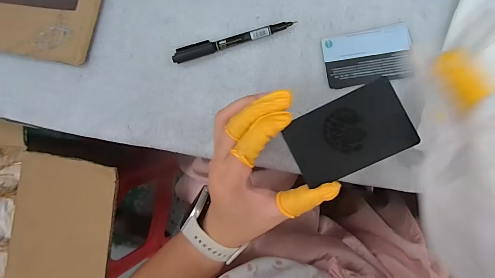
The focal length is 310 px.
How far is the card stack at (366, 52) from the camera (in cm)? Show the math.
Opposite edges: (324, 66), (410, 49)
Actual span parallel to the image plane ≈ 8.9 cm
Span in the image = √((410 - 324)² + (66 - 49)²) = 88 px
Distance = focal length × actual span / span in the image = 310 × 8.9 / 88 = 31.4 cm
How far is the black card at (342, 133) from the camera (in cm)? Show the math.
Opposite edges: (295, 162), (405, 109)
Actual span parallel to the image plane ≈ 8.9 cm
Span in the image = √((405 - 295)² + (162 - 109)²) = 122 px
Distance = focal length × actual span / span in the image = 310 × 8.9 / 122 = 22.6 cm
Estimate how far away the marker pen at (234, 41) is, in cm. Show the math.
Opposite edges: (171, 58), (295, 22)
Actual span parallel to the image plane ≈ 13.5 cm
Span in the image = √((295 - 171)² + (58 - 22)²) = 129 px
Distance = focal length × actual span / span in the image = 310 × 13.5 / 129 = 32.4 cm
